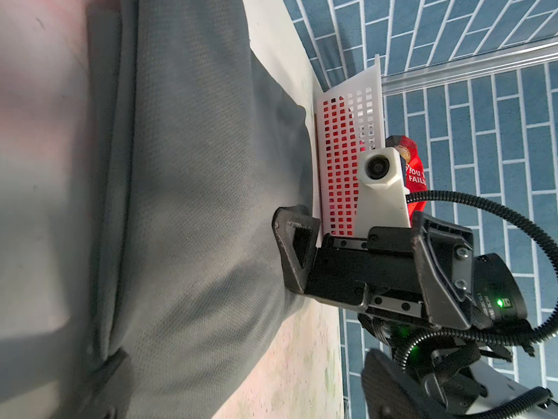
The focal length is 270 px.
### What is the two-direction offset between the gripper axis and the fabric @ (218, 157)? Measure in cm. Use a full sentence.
The sideways and vertical offset from the gripper's axis to the fabric @ (218, 157) is 1.1 cm to the left and 4.9 cm up.

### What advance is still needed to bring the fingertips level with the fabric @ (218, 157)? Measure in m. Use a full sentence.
The fabric @ (218, 157) lies ahead of the gripper tips, along the gripper axis, by 0.059 m.

